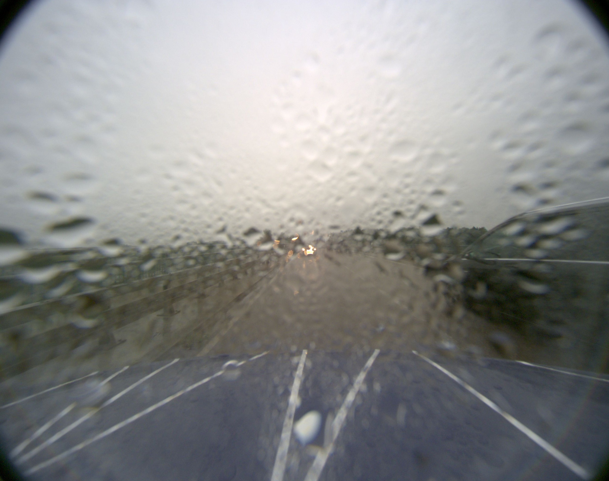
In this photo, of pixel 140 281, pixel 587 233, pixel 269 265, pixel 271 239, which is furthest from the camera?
pixel 271 239

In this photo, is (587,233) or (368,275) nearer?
(587,233)

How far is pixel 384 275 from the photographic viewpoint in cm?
915

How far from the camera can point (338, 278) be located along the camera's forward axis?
884 cm

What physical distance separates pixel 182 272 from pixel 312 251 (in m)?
17.6

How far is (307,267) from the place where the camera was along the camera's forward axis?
12.5 metres

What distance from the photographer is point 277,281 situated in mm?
8969

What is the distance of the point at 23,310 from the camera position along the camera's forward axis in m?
4.07

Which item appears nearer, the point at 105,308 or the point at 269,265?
the point at 105,308

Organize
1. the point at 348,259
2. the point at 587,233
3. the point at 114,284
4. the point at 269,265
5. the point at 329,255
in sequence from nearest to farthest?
the point at 587,233
the point at 114,284
the point at 269,265
the point at 348,259
the point at 329,255

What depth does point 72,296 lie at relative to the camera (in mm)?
4948

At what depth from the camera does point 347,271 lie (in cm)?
1054

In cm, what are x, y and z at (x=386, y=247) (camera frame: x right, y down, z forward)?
(742, 45, 1972)

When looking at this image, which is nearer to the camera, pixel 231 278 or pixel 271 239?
pixel 231 278

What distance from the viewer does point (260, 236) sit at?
5887cm

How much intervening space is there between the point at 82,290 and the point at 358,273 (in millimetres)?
9156

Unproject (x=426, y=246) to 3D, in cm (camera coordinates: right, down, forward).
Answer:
(806, 21, 1430)

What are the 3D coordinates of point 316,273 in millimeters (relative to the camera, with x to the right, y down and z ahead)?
(538, 1465, 10259)

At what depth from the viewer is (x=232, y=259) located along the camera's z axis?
50.2ft

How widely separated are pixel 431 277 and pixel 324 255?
13.2 meters

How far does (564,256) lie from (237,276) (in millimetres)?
7675

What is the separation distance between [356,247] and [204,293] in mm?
27144

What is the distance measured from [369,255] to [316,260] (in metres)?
5.63
